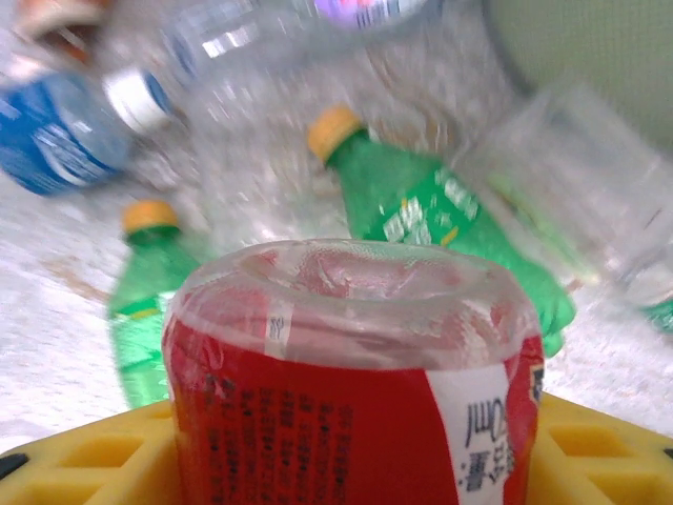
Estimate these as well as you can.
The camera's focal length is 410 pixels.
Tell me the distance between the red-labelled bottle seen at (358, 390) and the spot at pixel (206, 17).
Around 23.6 centimeters
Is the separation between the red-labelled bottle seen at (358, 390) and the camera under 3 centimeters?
No
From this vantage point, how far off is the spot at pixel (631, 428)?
Around 6.9 centimeters
